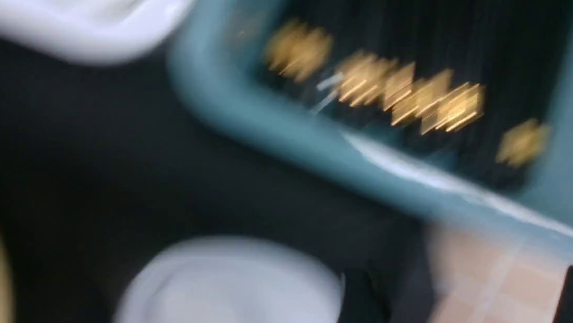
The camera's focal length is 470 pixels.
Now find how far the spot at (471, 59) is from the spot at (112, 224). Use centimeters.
23.7 centimeters
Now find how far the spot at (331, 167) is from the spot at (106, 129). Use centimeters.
14.6 centimeters
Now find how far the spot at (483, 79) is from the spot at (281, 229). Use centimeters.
15.3 centimeters
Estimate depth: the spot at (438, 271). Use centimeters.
27.4 centimeters
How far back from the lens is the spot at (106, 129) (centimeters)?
27.8 centimeters
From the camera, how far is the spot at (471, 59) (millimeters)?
288 millimeters
